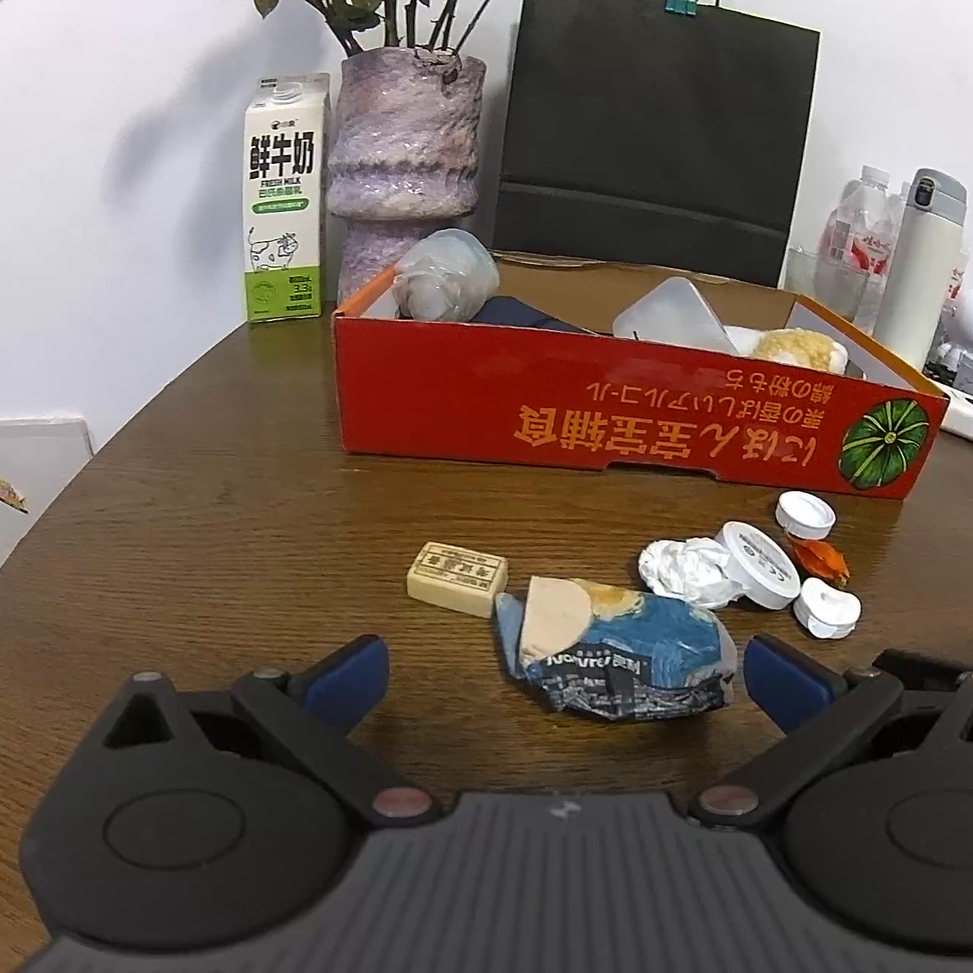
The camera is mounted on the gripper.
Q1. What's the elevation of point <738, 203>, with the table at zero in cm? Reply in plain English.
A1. Its height is 14.0 centimetres.

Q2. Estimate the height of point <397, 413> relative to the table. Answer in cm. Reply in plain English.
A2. It's 2.7 centimetres up.

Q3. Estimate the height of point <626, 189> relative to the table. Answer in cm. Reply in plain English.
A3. It's 13.4 centimetres up.

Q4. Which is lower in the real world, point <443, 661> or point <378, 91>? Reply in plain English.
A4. Point <443, 661> is lower.

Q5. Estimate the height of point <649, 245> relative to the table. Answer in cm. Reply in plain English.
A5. It's 8.8 centimetres up.

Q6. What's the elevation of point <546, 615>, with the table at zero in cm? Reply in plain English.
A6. Its height is 1.7 centimetres.

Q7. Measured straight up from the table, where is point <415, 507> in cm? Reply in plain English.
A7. Its height is 0.0 centimetres.

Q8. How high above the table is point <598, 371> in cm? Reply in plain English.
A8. It's 5.7 centimetres up.

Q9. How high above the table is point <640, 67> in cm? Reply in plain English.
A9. Its height is 24.7 centimetres.

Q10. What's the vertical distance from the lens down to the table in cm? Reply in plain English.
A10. It's 14.4 centimetres up.

